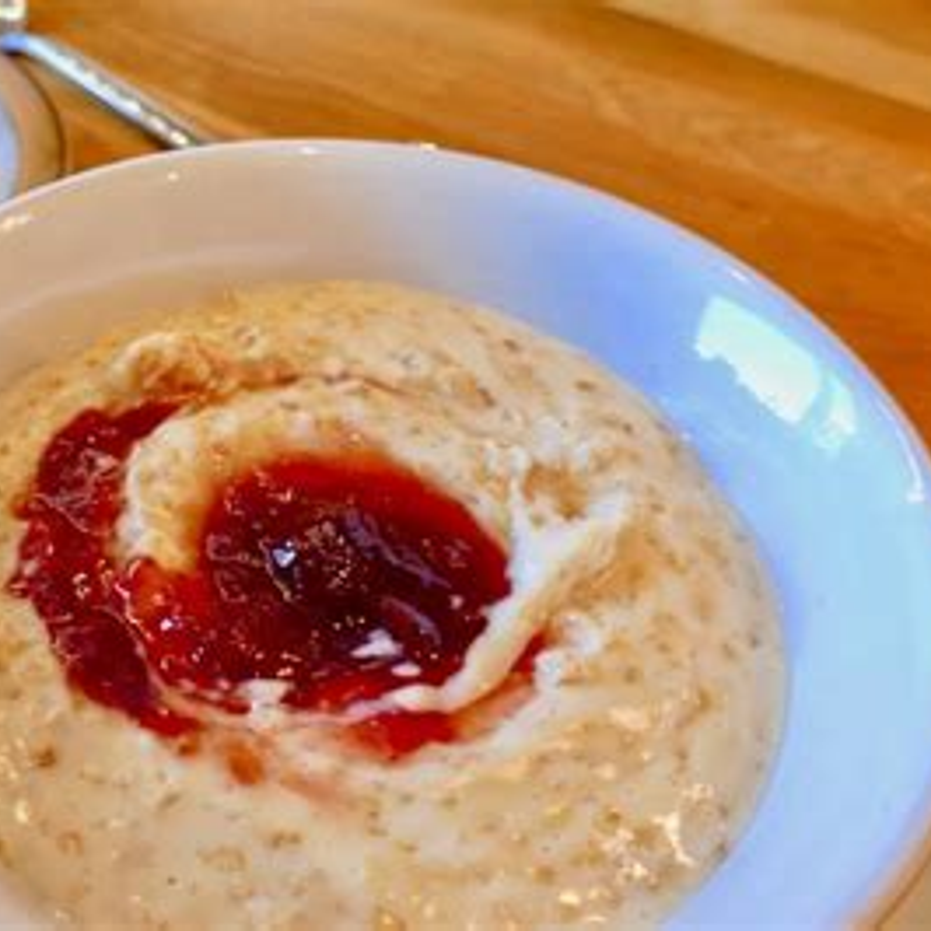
which one is more distant the red jam swirl at 257,586 or the spoon handle at 106,89
The spoon handle lies farther out.
The red jam swirl at 257,586 — how long is it? Roughly is fine.
0.06 metres end to end.
